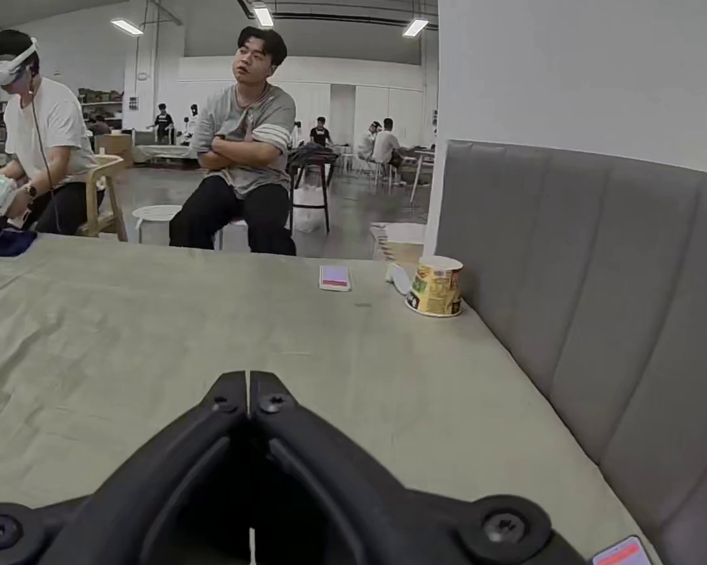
Out of the spot at (81, 25) and the spot at (218, 168), the one further from the camera is the spot at (81, 25).
Looking through the camera, the spot at (452, 90) is about 122.7 cm away.
The photo places the spot at (562, 338) at a depth of 53.9 cm.
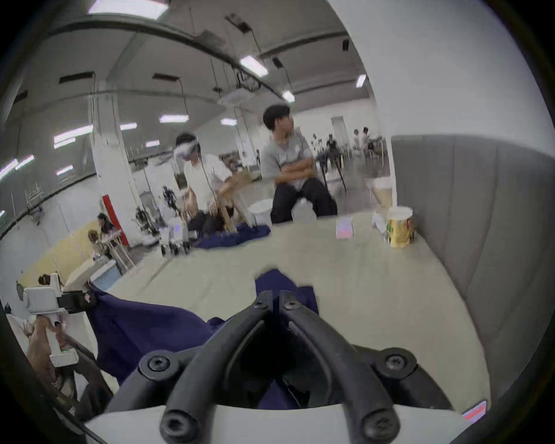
Out of the spot at (328, 154) and the spot at (368, 211), the one further from the camera is the spot at (328, 154).
Looking through the camera, the spot at (334, 306) is about 40.0 cm away.
The photo places the spot at (387, 102) at a depth of 71.3 cm.
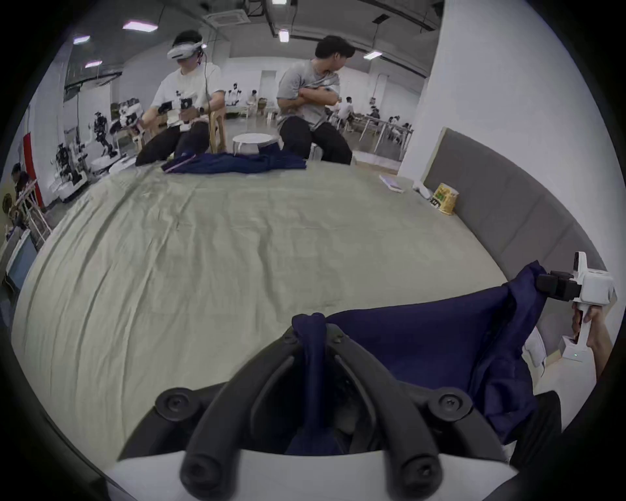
Out of the spot at (211, 310) and the spot at (159, 238), the one further from the camera is the spot at (159, 238).
Looking through the camera, the spot at (362, 209) is about 53.6 cm away.
The photo places the spot at (207, 352) at a depth of 20.4 cm.
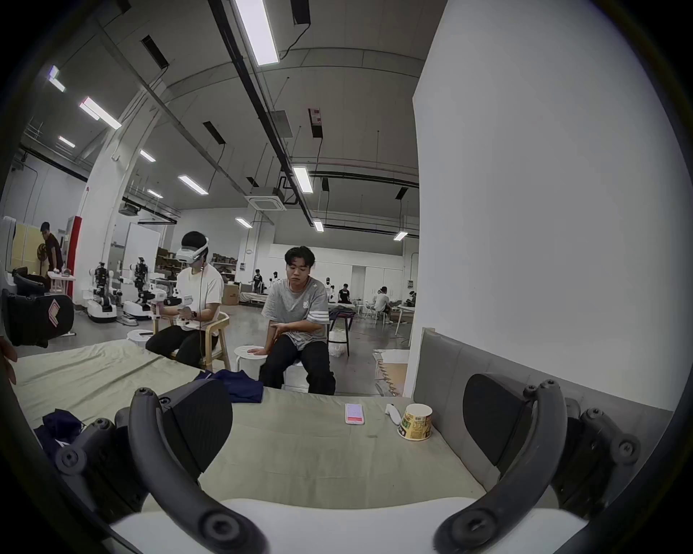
Out of the spot at (406, 193) and the spot at (253, 169), the one further from the camera is the spot at (406, 193).
Looking through the camera, the spot at (523, 221) is about 45.2 cm away.
The photo places the spot at (414, 233) at a depth of 907.3 cm.
